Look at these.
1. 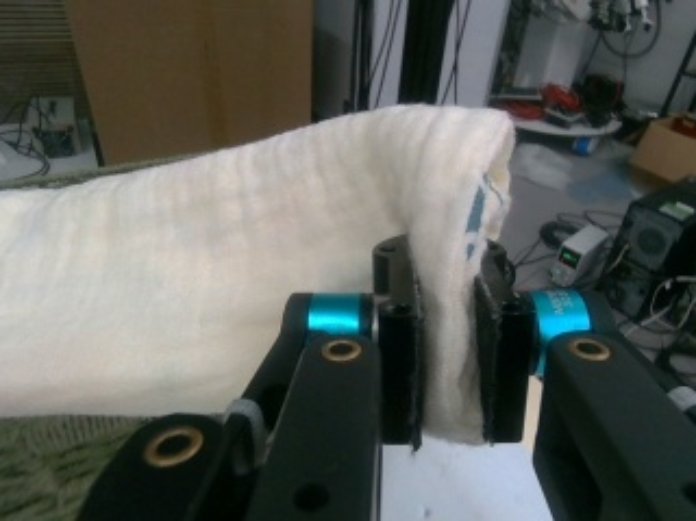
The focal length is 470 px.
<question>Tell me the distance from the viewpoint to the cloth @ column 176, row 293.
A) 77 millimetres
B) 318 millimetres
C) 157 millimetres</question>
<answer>C)</answer>
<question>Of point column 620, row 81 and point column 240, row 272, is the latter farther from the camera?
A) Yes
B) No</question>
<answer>B)</answer>
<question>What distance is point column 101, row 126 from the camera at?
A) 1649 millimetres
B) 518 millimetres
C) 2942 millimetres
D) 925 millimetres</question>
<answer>A)</answer>
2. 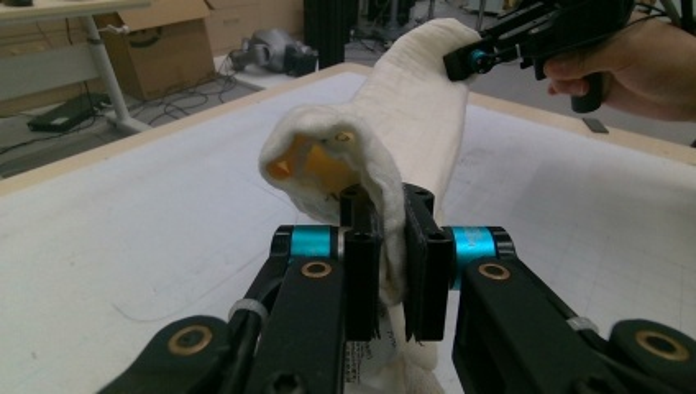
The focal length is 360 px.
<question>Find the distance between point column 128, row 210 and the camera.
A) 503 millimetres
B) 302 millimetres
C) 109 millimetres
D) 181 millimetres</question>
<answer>B)</answer>
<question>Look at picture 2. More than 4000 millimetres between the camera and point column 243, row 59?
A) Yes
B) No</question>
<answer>B)</answer>
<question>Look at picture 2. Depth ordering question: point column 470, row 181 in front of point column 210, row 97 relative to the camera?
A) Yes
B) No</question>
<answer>A)</answer>
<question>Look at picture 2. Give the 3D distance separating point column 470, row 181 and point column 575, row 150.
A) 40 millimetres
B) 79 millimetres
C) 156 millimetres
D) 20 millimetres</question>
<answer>C)</answer>
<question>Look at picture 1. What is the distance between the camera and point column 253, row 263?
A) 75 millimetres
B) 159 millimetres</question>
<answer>B)</answer>
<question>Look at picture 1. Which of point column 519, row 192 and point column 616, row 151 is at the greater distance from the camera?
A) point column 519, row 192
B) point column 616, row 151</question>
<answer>B)</answer>
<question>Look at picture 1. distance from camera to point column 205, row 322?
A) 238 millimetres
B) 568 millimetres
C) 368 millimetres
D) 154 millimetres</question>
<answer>D)</answer>
